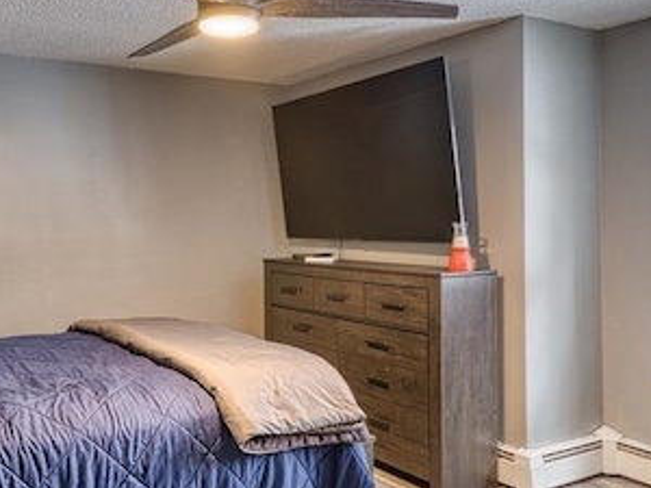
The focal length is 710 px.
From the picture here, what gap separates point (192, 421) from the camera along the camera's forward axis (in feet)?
7.32

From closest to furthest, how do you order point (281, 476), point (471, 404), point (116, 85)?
point (281, 476) < point (471, 404) < point (116, 85)

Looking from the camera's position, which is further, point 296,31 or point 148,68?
point 148,68

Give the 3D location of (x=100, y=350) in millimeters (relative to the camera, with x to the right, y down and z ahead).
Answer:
(-965, 455, 2938)

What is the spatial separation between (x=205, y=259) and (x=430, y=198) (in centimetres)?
163

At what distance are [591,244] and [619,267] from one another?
0.57 ft

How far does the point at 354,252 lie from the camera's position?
14.8 feet

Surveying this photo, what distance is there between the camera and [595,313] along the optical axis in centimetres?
389

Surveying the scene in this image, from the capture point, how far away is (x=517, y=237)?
3556mm

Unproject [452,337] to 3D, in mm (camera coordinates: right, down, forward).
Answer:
(574, 430, 3441)

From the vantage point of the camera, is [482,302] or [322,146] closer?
[482,302]

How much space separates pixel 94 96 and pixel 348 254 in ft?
6.17

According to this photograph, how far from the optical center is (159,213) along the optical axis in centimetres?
447

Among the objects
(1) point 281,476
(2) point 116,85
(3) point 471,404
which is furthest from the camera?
(2) point 116,85

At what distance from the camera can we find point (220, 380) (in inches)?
92.3

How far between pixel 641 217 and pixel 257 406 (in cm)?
237

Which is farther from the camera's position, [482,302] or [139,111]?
[139,111]

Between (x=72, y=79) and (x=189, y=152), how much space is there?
0.90 m

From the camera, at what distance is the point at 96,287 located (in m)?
4.23

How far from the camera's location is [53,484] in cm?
194

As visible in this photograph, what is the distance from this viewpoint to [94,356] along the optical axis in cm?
280

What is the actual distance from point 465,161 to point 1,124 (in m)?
2.60

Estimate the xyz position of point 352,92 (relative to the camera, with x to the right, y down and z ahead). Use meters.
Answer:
(0.14, -0.88, 4.11)
